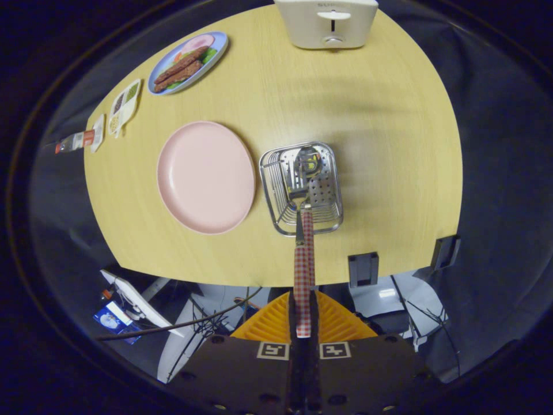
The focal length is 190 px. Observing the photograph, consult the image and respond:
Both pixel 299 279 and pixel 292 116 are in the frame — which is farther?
pixel 292 116

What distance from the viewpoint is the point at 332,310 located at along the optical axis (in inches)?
3.87

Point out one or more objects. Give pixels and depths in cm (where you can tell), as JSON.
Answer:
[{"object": "round pink plate", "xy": [206, 177], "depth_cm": 30.2}, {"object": "spoon bowl", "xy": [309, 162]}, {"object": "pale wooden round table", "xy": [385, 115], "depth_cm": 21.8}, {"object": "cream-coloured boxy appliance", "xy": [326, 22]}, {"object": "perforated plate", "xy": [319, 191], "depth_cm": 26.8}]

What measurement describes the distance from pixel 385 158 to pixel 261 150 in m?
0.193

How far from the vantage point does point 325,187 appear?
0.867 feet

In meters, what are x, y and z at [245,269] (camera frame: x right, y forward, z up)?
(-0.069, 0.361, -0.144)

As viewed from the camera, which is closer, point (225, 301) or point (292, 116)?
point (292, 116)

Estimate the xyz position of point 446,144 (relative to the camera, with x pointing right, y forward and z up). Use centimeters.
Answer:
(28.9, 20.2, 13.4)

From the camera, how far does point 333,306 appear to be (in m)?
0.103

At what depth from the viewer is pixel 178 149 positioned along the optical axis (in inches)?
11.40

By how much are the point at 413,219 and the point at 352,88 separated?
0.280 metres

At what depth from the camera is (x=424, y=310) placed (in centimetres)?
96.5

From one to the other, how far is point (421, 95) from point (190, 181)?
449 millimetres

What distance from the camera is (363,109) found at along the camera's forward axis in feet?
0.733

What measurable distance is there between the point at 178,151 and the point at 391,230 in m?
0.416

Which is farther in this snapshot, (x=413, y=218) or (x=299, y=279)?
(x=413, y=218)

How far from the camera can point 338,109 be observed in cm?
23.3

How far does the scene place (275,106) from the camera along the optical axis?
249 mm
